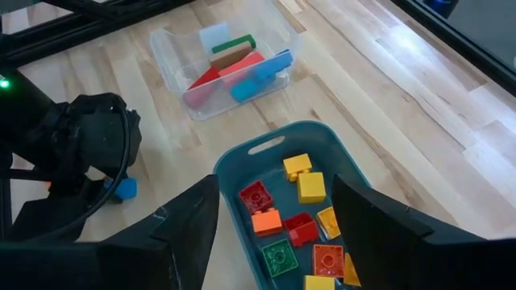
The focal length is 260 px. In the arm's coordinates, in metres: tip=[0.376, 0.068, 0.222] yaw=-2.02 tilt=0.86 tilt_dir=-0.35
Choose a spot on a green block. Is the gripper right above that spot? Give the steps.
Green block: at (278, 253)
Spot straight below the gripper: (286, 248)
Gap right in the picture ≈ -0.009 m
Gap up in the picture ≈ -0.006 m
Picture right, in the arm's axes = (cos(yaw), sin(yaw)) = (cos(-2.02), sin(-2.02)) = (-0.434, -0.901)
Picture up, in the arm's axes = (-sin(yaw), cos(yaw)) = (0.901, -0.434)
Move = gap right * picture right + gap up * picture up = -0.009 * (-0.434, -0.901) + (-0.006) * (0.901, -0.434) = (-0.002, 0.011) m
Target = tip + move = (0.376, 0.068) + (-0.002, 0.011) = (0.374, 0.079) m
Distance to move = sqrt((-0.002)^2 + 0.011^2) = 0.011 m
Lined up (within 0.02 m)? 0.011 < 0.02, so yes
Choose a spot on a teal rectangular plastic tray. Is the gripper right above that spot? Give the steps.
Teal rectangular plastic tray: at (244, 167)
Spot straight below the gripper: (286, 248)
Gap right in the picture ≈ -0.047 m
Gap up in the picture ≈ 0.091 m
Picture right, in the arm's axes = (cos(yaw), sin(yaw)) = (cos(-2.02), sin(-2.02)) = (-0.434, -0.901)
Picture up, in the arm's axes = (-sin(yaw), cos(yaw)) = (0.901, -0.434)
Move = gap right * picture right + gap up * picture up = -0.047 * (-0.434, -0.901) + 0.091 * (0.901, -0.434) = (0.102, 0.003) m
Target = tip + move = (0.376, 0.068) + (0.102, 0.003) = (0.478, 0.071) m
Distance to move = sqrt(0.102^2 + 0.003^2) = 0.102 m
Lined up (within 0.02 m)? 0.102 >= 0.02, so no
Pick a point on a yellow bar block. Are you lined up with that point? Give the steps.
Yellow bar block: at (326, 220)
Spot straight below the gripper: (286, 248)
Gap right in the picture ≈ 0.049 m
Gap up in the picture ≈ 0.030 m
Picture right, in the arm's axes = (cos(yaw), sin(yaw)) = (cos(-2.02), sin(-2.02)) = (-0.434, -0.901)
Picture up, in the arm's axes = (-sin(yaw), cos(yaw)) = (0.901, -0.434)
Move = gap right * picture right + gap up * picture up = 0.049 * (-0.434, -0.901) + 0.030 * (0.901, -0.434) = (0.006, -0.057) m
Target = tip + move = (0.376, 0.068) + (0.006, -0.057) = (0.382, 0.011) m
Distance to move = sqrt(0.006^2 + (-0.057)^2) = 0.057 m
Lined up (within 0.02 m)? 0.057 >= 0.02, so no
